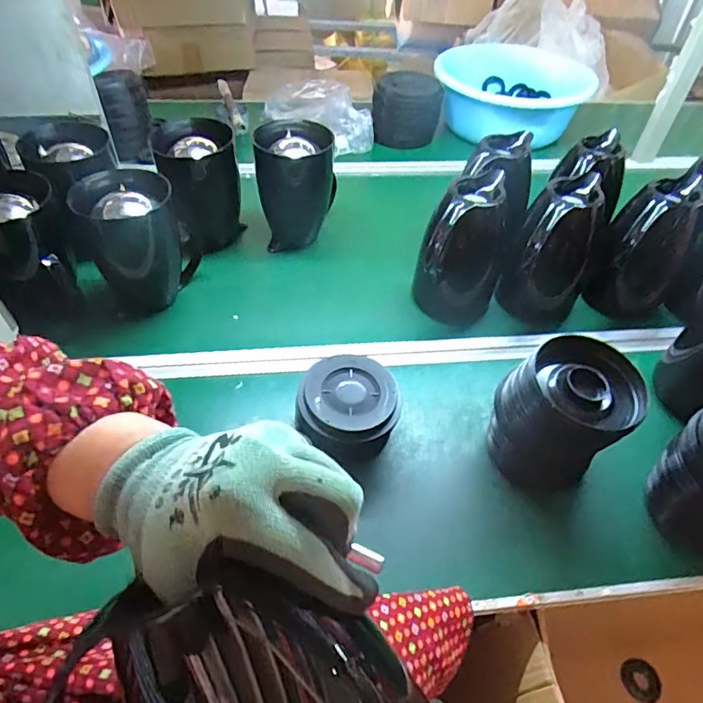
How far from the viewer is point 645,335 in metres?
0.797

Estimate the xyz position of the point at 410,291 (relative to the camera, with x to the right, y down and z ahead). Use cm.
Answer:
(10.2, -10.4, 87.9)

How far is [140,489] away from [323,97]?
1.224 m

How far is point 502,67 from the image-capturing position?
131.0 centimetres

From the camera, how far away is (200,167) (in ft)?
2.924

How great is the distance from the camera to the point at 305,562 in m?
0.212

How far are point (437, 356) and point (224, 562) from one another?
0.580 meters

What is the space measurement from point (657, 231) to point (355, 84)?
1.111 m

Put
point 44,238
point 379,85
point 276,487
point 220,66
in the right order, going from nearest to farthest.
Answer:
point 276,487
point 44,238
point 379,85
point 220,66

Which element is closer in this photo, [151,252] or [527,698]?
[527,698]

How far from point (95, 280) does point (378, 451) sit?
559 mm

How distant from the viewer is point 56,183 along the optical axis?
0.711 meters

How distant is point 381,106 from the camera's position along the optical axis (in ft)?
3.679

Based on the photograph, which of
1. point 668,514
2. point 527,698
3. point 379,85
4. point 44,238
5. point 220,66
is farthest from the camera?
point 220,66

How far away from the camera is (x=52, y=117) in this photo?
936 mm

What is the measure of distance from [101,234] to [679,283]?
881mm

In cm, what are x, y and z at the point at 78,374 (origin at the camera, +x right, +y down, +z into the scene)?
(-15.7, 1.3, 29.3)

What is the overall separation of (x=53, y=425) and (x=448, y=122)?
113.7 cm

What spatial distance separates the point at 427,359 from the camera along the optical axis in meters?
0.759

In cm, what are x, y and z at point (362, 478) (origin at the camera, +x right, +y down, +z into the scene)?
(1.3, 15.4, 61.5)

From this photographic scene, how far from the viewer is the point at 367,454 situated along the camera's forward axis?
0.637 metres

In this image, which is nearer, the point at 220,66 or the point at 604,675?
the point at 604,675

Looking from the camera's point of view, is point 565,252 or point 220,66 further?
point 220,66
